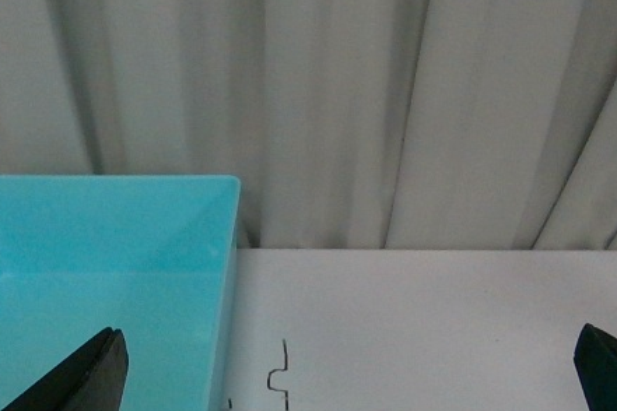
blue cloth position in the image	blue cloth not visible
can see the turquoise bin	yes
